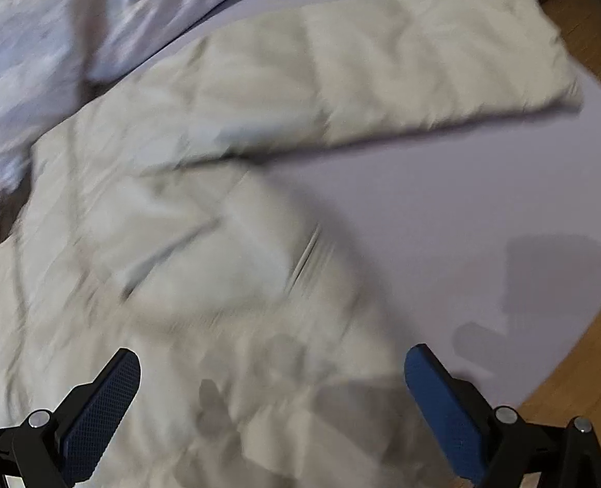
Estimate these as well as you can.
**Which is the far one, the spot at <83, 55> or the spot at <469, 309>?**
The spot at <83, 55> is the farther one.

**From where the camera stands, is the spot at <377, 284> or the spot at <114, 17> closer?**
The nearer one is the spot at <377, 284>.

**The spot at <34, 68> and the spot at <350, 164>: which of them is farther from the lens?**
The spot at <34, 68> is more distant.

